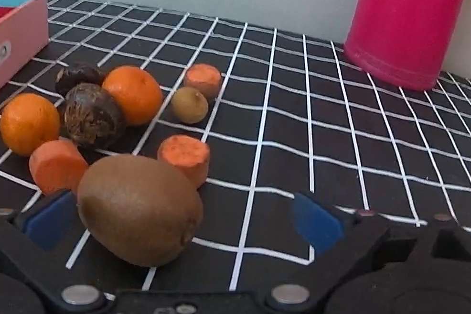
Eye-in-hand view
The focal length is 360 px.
Teleop here, how wide is the brown kiwi at (x=137, y=205) so I can set the jaws? No need to be exact.
approximately 0.06 m
From this vantage point, how far off is the brown kiwi at (x=137, y=205)? No need to be exact.
approximately 0.14 m
